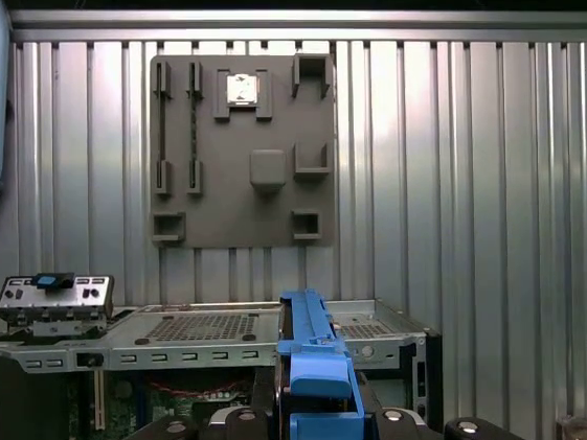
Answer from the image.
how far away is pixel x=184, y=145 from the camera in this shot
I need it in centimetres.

45.9 centimetres.

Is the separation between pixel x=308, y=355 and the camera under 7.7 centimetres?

No.

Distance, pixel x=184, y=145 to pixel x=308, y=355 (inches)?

14.6 inches.

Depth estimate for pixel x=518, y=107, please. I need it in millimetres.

491 millimetres.

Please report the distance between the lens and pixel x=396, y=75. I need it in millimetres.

484 millimetres.

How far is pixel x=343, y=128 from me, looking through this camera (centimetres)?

47.9 centimetres.

